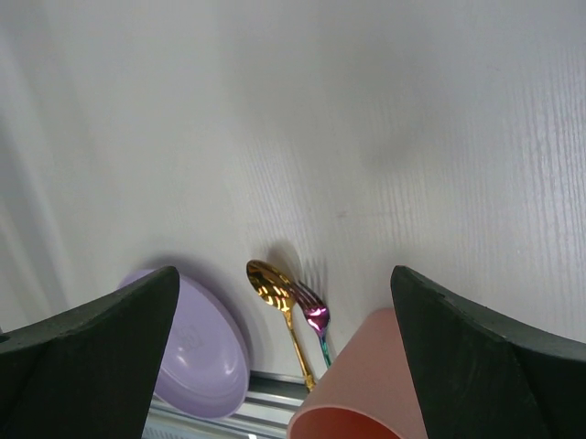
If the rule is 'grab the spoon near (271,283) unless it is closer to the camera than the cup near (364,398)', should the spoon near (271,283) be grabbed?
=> yes
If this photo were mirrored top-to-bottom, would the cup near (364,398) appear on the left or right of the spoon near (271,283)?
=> right
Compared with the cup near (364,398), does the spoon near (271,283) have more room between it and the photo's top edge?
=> no
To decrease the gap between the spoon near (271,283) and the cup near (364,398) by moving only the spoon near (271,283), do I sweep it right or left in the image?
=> right
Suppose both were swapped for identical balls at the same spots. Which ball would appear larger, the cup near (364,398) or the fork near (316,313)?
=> the cup
